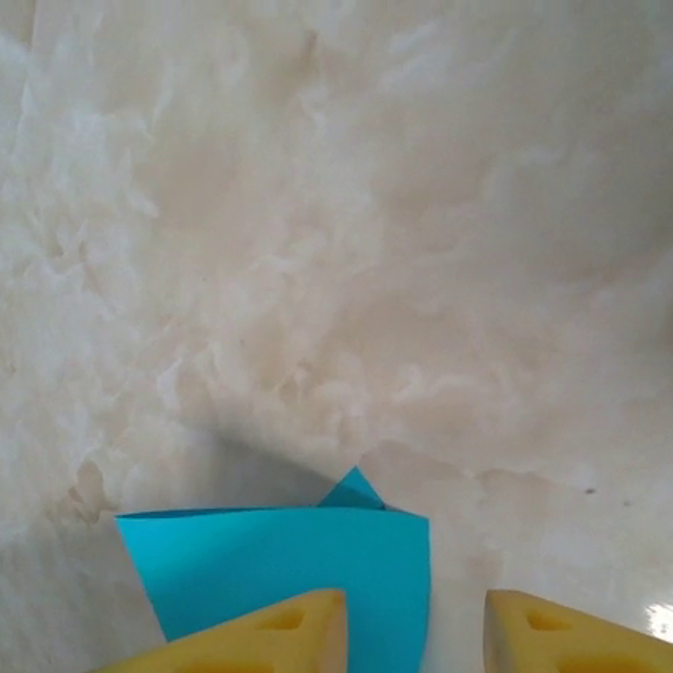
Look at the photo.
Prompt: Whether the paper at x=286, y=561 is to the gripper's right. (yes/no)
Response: no

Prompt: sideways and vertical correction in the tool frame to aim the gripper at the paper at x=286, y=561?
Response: 3.7cm to the left, 5.3cm down

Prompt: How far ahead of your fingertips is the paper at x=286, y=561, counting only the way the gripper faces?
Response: 7.3cm

